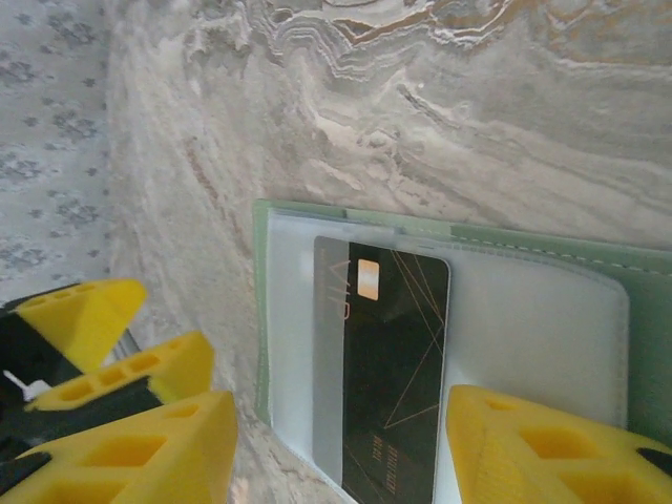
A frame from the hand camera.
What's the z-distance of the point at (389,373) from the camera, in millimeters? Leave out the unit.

121

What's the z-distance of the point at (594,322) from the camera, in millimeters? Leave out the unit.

79

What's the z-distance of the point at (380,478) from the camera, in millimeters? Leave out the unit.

128

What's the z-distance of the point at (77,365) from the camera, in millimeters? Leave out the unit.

237

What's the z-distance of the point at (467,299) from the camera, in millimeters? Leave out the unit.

99

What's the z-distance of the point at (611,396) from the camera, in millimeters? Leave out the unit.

78

